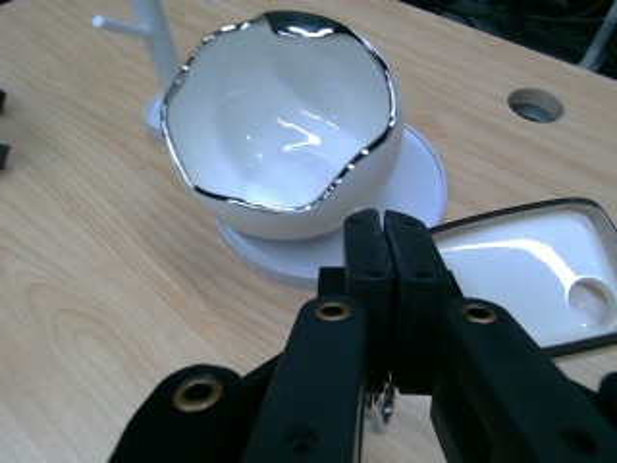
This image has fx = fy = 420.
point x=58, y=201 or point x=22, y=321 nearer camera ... point x=22, y=321
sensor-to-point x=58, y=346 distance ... 25 cm
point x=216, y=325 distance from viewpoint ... 26 cm
